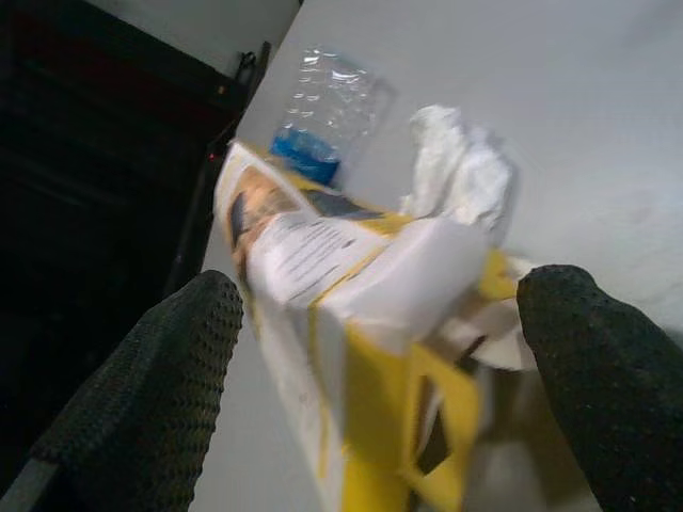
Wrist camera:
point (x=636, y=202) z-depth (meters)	0.118
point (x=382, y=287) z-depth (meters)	0.111
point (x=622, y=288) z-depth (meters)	0.113
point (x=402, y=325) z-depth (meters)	0.111
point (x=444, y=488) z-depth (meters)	0.107
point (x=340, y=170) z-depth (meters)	0.329
